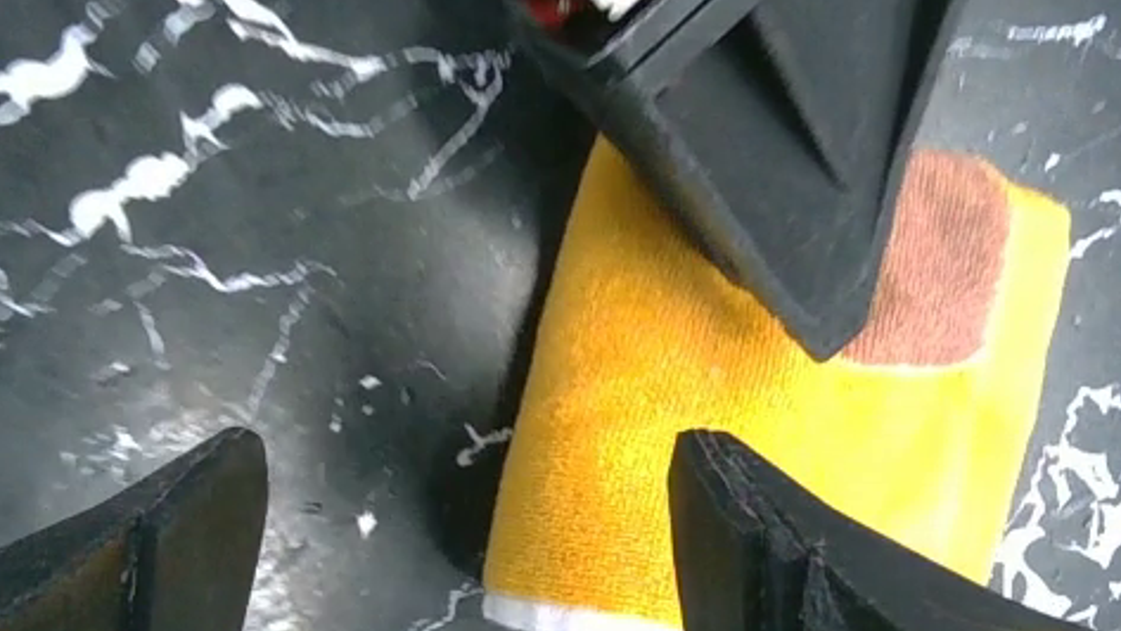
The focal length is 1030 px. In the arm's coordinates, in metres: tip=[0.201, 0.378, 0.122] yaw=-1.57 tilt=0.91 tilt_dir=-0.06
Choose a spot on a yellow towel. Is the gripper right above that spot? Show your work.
Yellow towel: at (894, 425)
Where the gripper would land: (447, 414)
Offset right in the picture ~ 0.104 m
Offset up in the picture ~ -0.002 m
Picture right, in the arm's axes = (cos(yaw), sin(yaw)) = (cos(-1.57), sin(-1.57)) = (0.001, -1.000)
Picture up, in the arm's axes = (-sin(yaw), cos(yaw)) = (1.000, 0.001)
Move = offset right * picture right + offset up * picture up = 0.104 * (0.001, -1.000) + (-0.002) * (1.000, 0.001) = (-0.002, -0.104) m
Target = tip + move = (0.201, 0.378) + (-0.002, -0.104) = (0.199, 0.274) m
Length of the move = sqrt((-0.002)**2 + (-0.104)**2) = 0.104 m
Lined up (within 0.02 m)? 0.104 >= 0.02, so no
